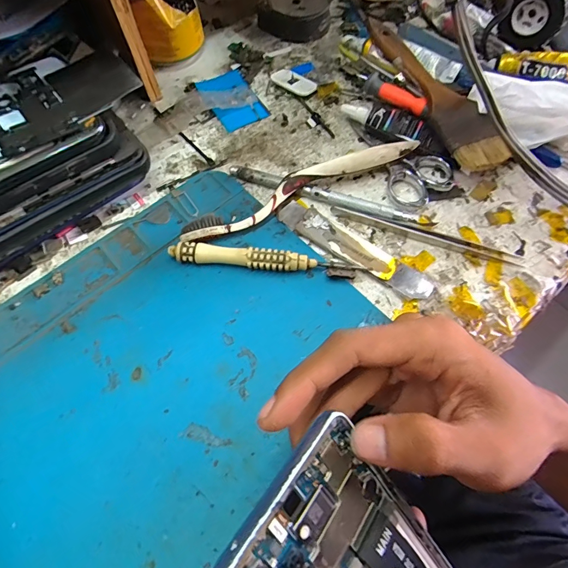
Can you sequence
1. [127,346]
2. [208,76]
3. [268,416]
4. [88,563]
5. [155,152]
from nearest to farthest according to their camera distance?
[268,416]
[88,563]
[127,346]
[155,152]
[208,76]

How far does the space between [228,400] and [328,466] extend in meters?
0.092

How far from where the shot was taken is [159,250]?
0.263 metres

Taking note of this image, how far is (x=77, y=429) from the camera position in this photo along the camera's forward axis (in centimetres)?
21.8

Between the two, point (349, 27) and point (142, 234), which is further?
point (349, 27)

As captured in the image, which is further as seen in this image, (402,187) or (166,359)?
(402,187)

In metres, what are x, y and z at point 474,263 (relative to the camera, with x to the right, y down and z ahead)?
(0.128, -0.014, 0.254)

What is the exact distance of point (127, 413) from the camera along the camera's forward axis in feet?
0.721

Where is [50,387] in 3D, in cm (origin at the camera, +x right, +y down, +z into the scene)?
(-13.2, 5.9, 22.6)

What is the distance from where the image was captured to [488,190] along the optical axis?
28.0cm

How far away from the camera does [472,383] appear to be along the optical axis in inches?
5.88

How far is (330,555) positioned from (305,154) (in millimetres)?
254

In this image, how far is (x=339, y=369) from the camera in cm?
14.5

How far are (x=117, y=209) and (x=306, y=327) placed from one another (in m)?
0.160

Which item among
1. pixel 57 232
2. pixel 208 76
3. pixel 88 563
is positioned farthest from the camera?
pixel 208 76

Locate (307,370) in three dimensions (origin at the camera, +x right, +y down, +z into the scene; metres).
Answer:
(0.009, 0.032, 0.143)

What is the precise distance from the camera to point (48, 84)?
237 mm

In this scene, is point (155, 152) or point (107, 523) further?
point (155, 152)

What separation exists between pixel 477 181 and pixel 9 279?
1.088ft

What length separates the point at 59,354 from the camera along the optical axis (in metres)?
0.233

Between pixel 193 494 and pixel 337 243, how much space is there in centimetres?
16.7

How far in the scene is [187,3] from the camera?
313mm

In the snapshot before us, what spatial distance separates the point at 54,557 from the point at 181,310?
13.4cm
